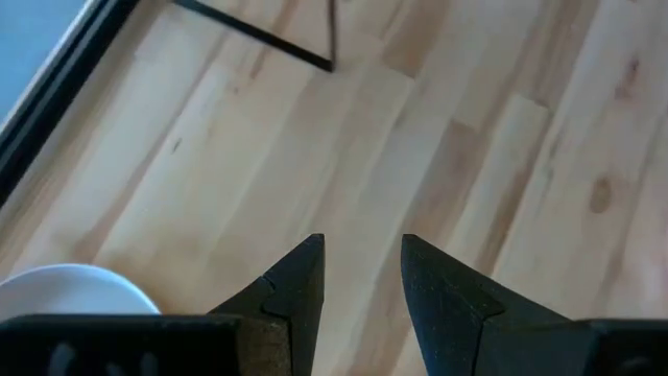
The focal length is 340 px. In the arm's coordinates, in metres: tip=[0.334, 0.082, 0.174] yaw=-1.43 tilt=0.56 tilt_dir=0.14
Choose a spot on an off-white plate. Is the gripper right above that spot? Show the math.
Off-white plate: pixel (64, 287)
Going straight down, the gripper lands at: (349, 259)
Error right in the picture ≈ -0.239 m
Error up in the picture ≈ -0.023 m
Picture right, in the arm's axes = (cos(yaw), sin(yaw)) = (cos(-1.43), sin(-1.43)) = (0.140, -0.990)
Picture up, in the arm's axes = (-sin(yaw), cos(yaw)) = (0.990, 0.140)
Move = error right × picture right + error up × picture up = -0.239 × (0.140, -0.990) + (-0.023) × (0.990, 0.140) = (-0.056, 0.233) m
Goal = tip + move = (0.334, 0.082) + (-0.056, 0.233) = (0.278, 0.315) m
Length of the move = √((-0.056)² + 0.233²) = 0.240 m
Lined up (within 0.02 m)? 0.240 ≥ 0.02, so no
